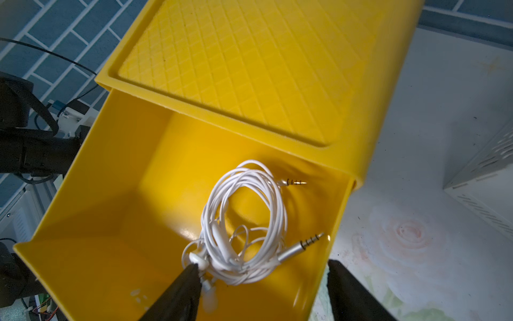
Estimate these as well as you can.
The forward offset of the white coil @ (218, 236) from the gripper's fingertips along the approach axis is 2.9 centimetres.
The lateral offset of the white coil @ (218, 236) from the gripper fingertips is 2.9 centimetres left.
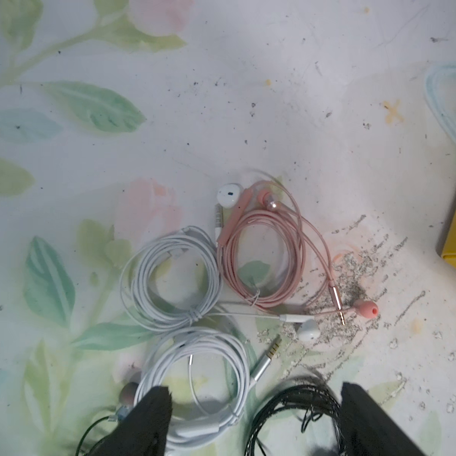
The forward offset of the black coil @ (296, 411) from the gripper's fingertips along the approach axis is 4.9 centimetres.
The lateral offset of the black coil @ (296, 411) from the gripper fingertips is 3.0 centimetres right.
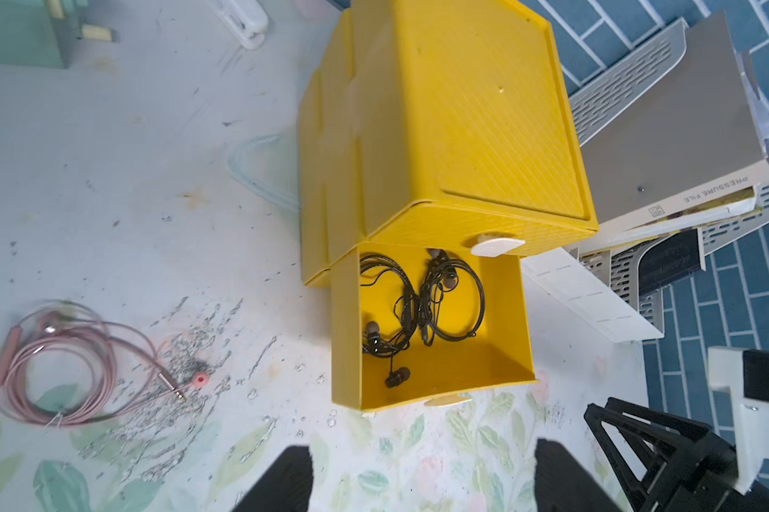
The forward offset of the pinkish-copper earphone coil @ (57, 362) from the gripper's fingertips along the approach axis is 13.3 centimetres.
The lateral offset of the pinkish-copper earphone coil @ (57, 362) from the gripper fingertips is 26.5 centimetres left.
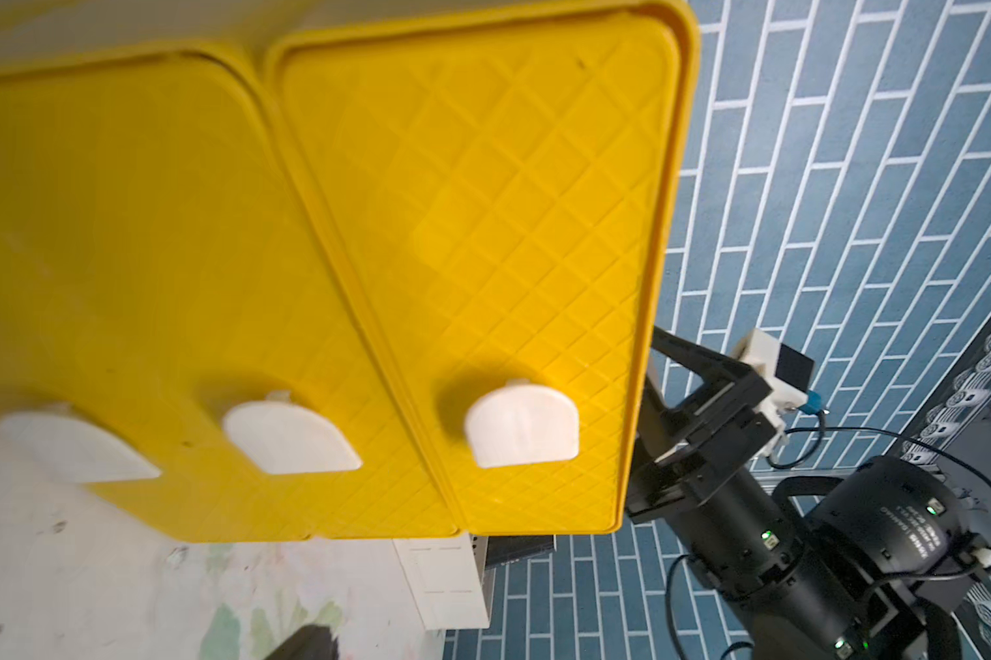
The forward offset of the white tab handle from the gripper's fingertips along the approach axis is 4.7 centimetres.
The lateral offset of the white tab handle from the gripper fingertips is 0.5 centimetres left.
